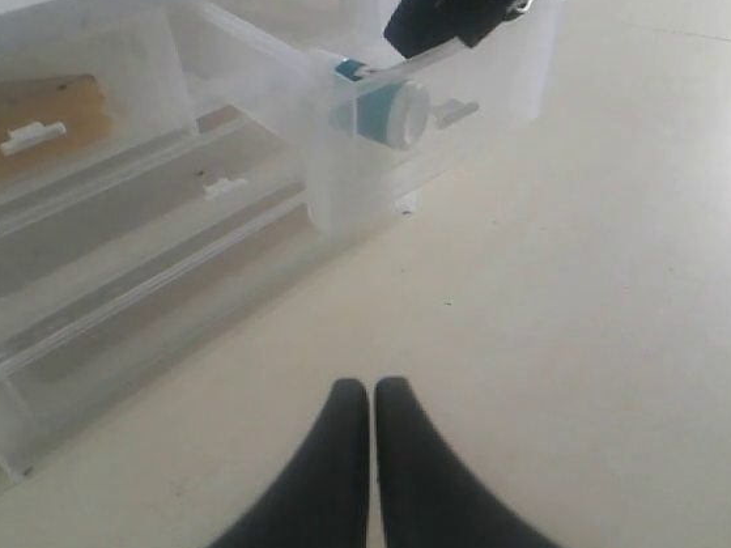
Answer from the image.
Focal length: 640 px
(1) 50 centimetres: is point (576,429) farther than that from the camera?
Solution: No
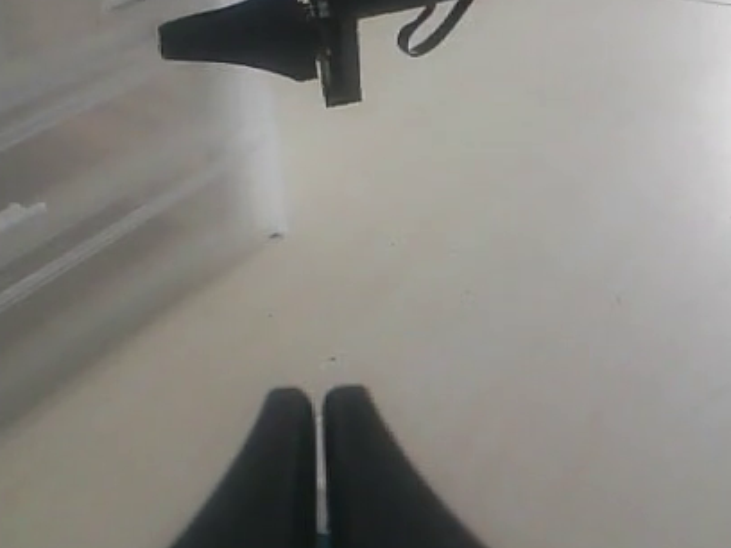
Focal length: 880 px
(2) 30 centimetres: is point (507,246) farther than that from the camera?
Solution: Yes
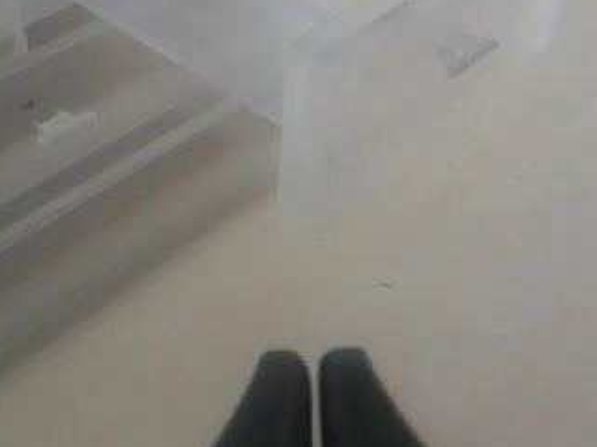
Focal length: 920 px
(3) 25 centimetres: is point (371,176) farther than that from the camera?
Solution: Yes
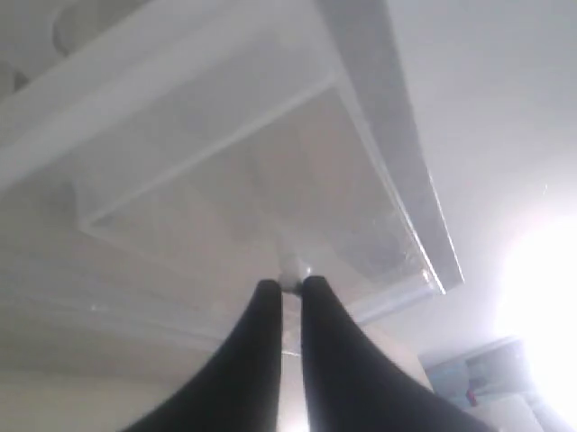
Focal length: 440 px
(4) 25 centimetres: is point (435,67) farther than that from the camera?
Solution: Yes
